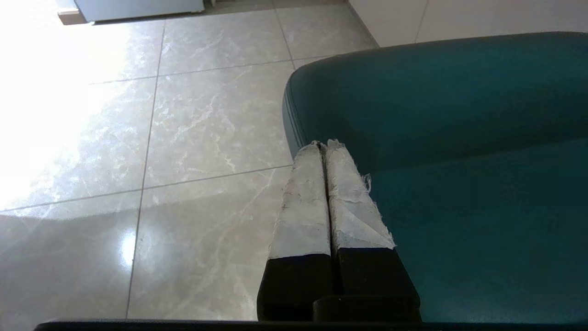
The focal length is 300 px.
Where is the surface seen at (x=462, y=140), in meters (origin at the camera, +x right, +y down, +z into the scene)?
(0.160, -0.027, 0.284)

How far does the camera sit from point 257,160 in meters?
1.050

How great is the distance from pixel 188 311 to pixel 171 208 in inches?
12.54

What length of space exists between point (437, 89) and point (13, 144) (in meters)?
1.378

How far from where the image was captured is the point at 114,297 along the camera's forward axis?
2.519ft

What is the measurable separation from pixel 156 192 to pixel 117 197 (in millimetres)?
121

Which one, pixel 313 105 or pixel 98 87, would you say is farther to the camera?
pixel 98 87

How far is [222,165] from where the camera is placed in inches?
40.78

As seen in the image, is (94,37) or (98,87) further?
(94,37)

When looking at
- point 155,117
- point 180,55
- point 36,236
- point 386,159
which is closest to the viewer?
point 386,159

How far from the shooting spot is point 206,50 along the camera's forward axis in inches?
57.12

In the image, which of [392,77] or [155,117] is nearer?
[392,77]

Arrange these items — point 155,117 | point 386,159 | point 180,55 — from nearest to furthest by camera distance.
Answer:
point 386,159 → point 155,117 → point 180,55

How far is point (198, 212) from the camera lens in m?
0.923

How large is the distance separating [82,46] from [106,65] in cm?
23.2

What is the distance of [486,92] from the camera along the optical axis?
301mm

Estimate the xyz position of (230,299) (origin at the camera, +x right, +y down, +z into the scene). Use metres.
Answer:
(-0.164, 0.336, 0.772)

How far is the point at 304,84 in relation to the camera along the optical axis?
0.334m

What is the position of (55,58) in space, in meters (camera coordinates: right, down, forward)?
(-1.106, -0.512, 1.382)

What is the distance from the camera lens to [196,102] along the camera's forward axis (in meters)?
1.229

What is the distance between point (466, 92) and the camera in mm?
302

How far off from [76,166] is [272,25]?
1.140 m

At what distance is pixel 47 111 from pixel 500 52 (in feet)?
4.826
